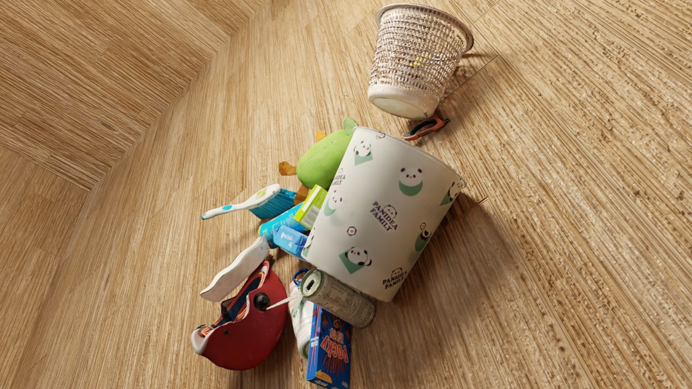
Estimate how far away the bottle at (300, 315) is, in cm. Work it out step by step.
Opposite edges: (292, 281), (306, 358)
Physical size across the view: about 15.9 cm
Size in the image = sqrt((306 - 292)^2 + (358 - 281)^2) = 78 px
Focal length: about 500 px
Distance = focal length * physical size / size in the image = 500 * 15.9 / 78 = 101.9 cm
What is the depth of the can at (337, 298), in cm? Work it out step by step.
Opposite edges: (303, 278), (373, 318)
Physical size across the view: about 14.6 cm
Size in the image = sqrt((373 - 303)^2 + (318 - 278)^2) = 81 px
Distance = focal length * physical size / size in the image = 500 * 14.6 / 81 = 90.1 cm
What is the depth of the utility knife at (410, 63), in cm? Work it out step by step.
Opposite edges: (384, 62), (439, 58)
Physical size across the view: about 14.2 cm
Size in the image = sqrt((439 - 384)^2 + (62 - 58)^2) = 55 px
Distance = focal length * physical size / size in the image = 500 * 14.2 / 55 = 129.1 cm
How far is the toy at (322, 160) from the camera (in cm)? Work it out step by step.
Opposite edges: (283, 175), (352, 119)
Physical size across the view: about 22.4 cm
Size in the image = sqrt((352 - 283)^2 + (175 - 119)^2) = 89 px
Distance = focal length * physical size / size in the image = 500 * 22.4 / 89 = 125.8 cm
